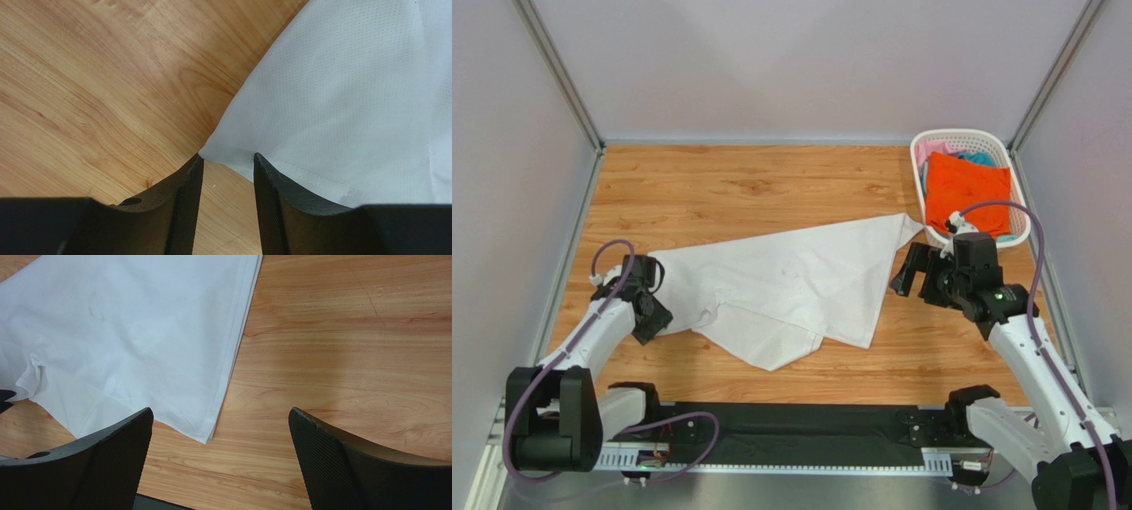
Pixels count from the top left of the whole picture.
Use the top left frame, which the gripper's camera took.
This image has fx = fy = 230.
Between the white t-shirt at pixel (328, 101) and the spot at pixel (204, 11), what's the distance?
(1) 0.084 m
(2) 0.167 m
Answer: 1
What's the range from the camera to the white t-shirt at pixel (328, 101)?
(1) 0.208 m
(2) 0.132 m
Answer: 2
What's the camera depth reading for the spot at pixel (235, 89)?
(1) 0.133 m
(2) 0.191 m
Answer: 1
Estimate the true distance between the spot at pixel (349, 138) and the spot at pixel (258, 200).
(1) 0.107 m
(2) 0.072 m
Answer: 2
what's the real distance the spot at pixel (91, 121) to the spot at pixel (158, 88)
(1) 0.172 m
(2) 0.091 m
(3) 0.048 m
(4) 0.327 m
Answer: 3
